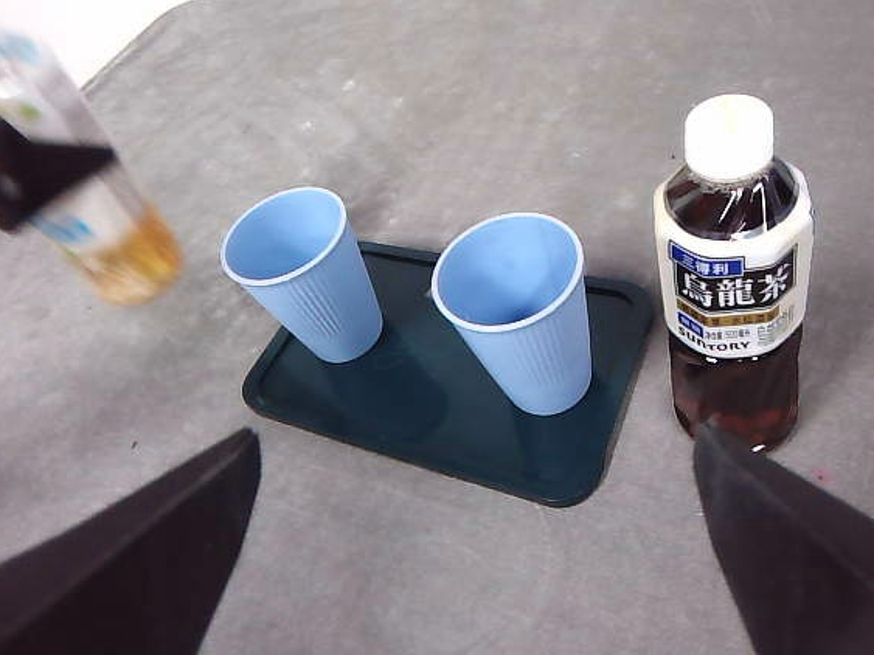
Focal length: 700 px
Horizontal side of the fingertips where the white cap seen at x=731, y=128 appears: right
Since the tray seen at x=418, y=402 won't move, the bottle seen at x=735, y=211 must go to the left in the image to meet it.
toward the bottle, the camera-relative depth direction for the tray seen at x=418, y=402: closer
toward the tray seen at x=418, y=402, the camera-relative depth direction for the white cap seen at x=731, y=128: farther
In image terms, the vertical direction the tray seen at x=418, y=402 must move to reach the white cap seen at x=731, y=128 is up.
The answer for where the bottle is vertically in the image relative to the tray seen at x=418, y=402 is up.
